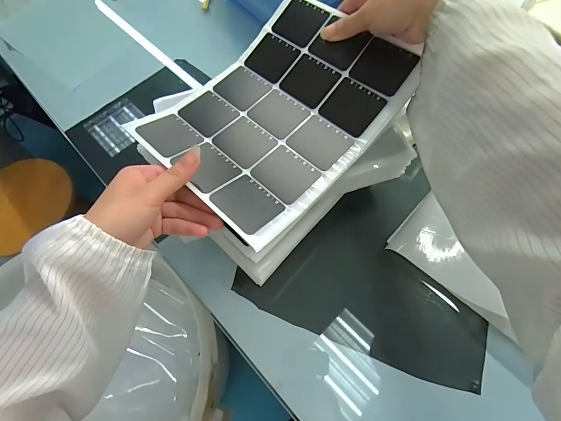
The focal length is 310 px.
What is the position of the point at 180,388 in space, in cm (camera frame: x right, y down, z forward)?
(-19.1, 33.9, 58.9)

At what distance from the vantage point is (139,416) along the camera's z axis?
0.61 m

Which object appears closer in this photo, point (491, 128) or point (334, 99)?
point (491, 128)

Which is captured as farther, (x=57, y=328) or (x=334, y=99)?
(x=334, y=99)

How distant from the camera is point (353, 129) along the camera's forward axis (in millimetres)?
329

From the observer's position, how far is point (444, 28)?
247 mm

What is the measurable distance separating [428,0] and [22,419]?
0.51 meters

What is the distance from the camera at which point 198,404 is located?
496mm

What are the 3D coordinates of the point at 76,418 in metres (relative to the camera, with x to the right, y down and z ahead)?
(-0.208, 0.212, 0.310)

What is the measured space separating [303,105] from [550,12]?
0.40m

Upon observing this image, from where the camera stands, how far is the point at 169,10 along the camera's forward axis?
0.66m

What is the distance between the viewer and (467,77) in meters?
0.23

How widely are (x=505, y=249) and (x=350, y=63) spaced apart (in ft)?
0.78

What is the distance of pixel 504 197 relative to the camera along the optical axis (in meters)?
0.21

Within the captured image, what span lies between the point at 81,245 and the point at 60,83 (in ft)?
1.48

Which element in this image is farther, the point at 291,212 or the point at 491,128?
the point at 291,212

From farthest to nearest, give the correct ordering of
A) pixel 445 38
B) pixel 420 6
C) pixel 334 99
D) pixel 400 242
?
pixel 400 242
pixel 334 99
pixel 420 6
pixel 445 38

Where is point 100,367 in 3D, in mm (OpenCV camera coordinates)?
(-172, 149, 290)

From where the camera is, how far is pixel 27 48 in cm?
57.7

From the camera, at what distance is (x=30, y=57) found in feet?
1.85

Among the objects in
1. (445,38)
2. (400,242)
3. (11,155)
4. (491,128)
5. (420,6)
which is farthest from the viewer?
(11,155)

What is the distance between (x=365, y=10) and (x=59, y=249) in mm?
340

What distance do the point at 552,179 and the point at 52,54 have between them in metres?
0.77
